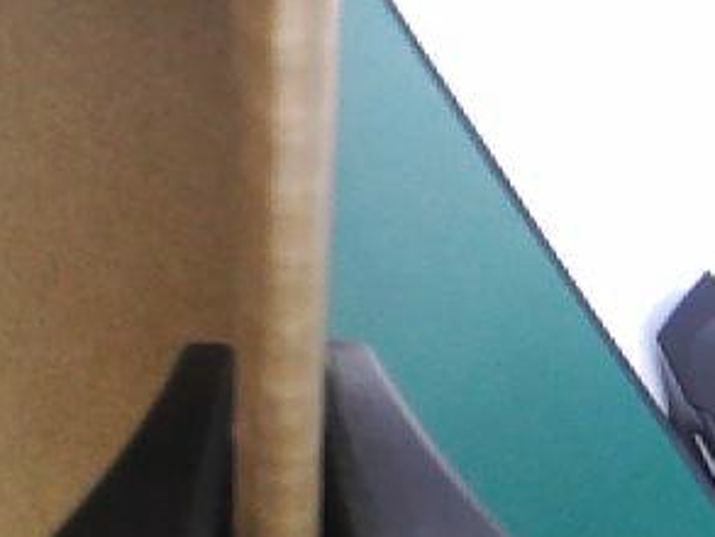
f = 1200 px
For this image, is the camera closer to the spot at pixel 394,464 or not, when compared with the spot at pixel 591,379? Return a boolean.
True
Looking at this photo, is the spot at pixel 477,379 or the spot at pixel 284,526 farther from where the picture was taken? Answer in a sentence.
I'd go with the spot at pixel 477,379.
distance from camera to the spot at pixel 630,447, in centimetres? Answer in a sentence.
That's 29.1 cm.
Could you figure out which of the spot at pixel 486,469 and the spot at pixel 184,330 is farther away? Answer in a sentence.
The spot at pixel 486,469 lies farther out.
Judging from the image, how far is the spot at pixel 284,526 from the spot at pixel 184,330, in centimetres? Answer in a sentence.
That's roughly 9.2 cm.
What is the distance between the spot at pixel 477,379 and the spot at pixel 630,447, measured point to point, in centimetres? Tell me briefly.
About 4.0 cm.
